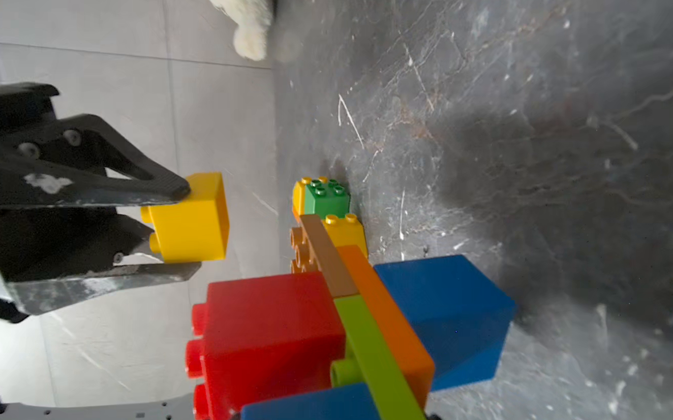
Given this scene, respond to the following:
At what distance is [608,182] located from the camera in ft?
0.314

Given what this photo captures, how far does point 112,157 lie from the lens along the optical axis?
173mm

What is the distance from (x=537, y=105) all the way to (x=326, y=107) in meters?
0.245

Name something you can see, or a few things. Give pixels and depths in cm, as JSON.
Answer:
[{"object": "lime plate", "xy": [400, 405], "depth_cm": 7.4}]

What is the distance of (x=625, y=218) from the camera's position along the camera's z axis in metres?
0.091

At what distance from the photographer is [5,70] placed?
57.6 centimetres

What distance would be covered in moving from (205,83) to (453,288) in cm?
65.6

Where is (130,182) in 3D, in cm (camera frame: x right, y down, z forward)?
(-8.9, -1.1, 15.2)

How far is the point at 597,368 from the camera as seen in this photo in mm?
99

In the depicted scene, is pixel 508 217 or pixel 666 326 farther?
pixel 508 217

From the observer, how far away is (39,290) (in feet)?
0.523

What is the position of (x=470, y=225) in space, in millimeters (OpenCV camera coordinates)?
(59, 7, 150)

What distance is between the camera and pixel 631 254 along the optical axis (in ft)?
0.296

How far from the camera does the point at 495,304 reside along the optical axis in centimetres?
11.3

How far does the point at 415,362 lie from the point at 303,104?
0.379m

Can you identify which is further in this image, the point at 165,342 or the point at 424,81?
the point at 165,342

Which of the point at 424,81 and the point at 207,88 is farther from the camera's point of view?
the point at 207,88

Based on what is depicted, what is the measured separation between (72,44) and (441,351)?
2.426 feet
